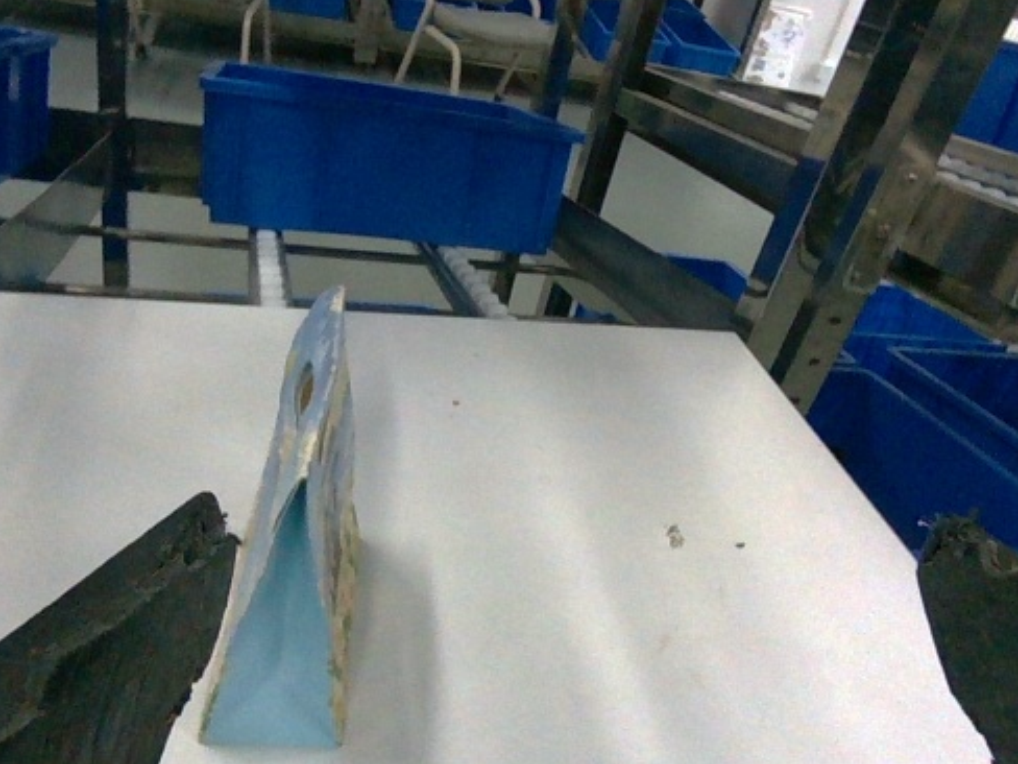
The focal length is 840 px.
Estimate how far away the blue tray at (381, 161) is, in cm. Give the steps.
True span ≈ 44.8 cm
Edge pixels: (202, 139), (560, 184)
Span in the image = √((560 - 202)² + (184 - 139)²) = 361 px
Distance from the camera = focal length · true span / span in the image = 840 · 44.8 / 361 = 104.2 cm
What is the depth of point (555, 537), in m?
0.489
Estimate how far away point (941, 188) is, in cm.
72.8
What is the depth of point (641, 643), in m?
0.435
